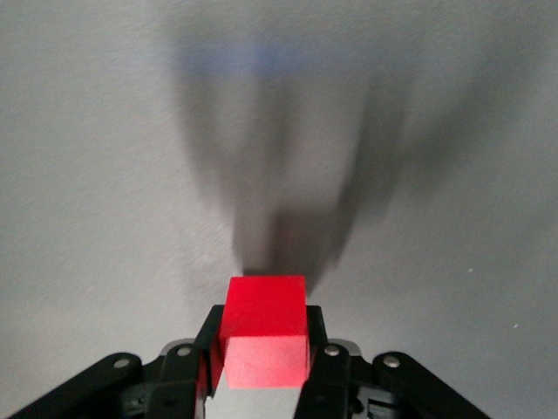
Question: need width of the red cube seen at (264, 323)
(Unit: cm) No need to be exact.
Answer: I'd say 3 cm.

